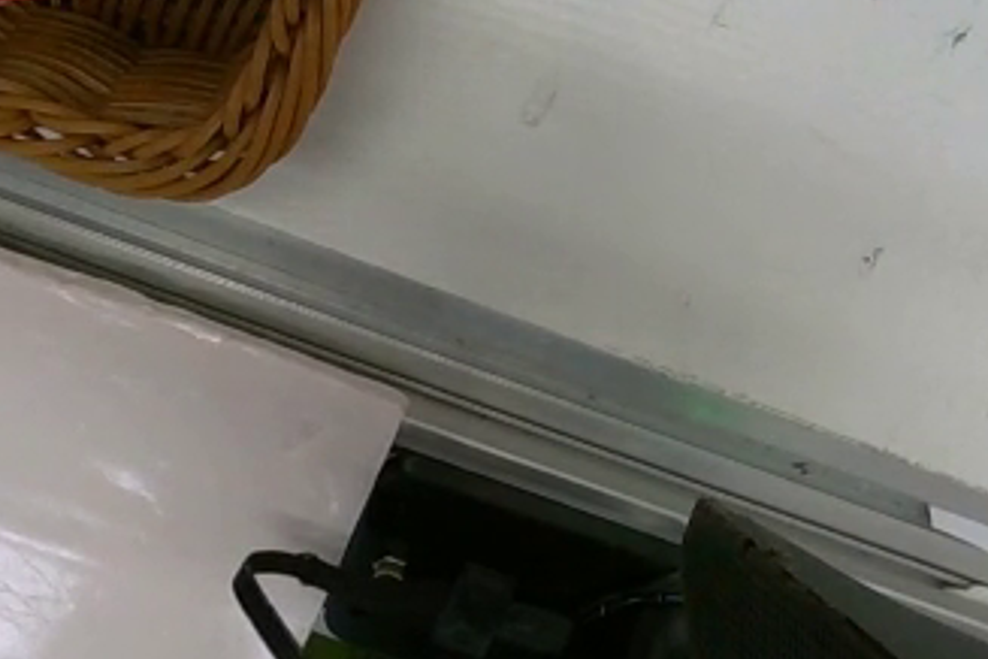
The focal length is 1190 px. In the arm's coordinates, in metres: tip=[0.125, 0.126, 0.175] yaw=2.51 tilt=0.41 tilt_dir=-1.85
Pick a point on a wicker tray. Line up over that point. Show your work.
Wicker tray: at (164, 74)
Going straight down, the gripper lands at: (454, 137)
Error right in the picture ≈ -0.063 m
Error up in the picture ≈ 0.021 m
Picture right, in the arm's axes = (cos(yaw), sin(yaw)) = (cos(2.51), sin(2.51)) = (-0.807, 0.590)
Picture up, in the arm's axes = (-sin(yaw), cos(yaw)) = (-0.590, -0.807)
Move = error right · picture right + error up · picture up = -0.063 · (-0.807, 0.590) + 0.021 · (-0.590, -0.807) = (0.038, -0.054) m
Target = tip + move = (0.125, 0.126) + (0.038, -0.054) = (0.163, 0.072) m
Length of the move = √(0.038² + (-0.054)²) = 0.066 m
Lined up before moving (within 0.02 m)? 0.066 ≥ 0.02, so no
